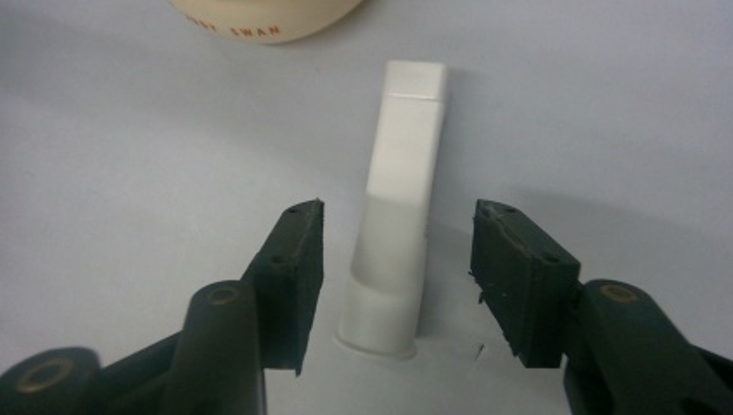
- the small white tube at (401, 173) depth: 11.2 centimeters
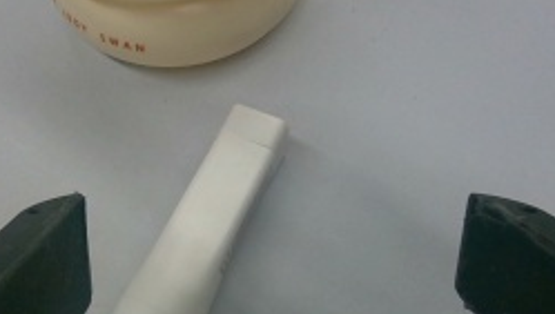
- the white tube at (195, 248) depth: 13.1 centimeters
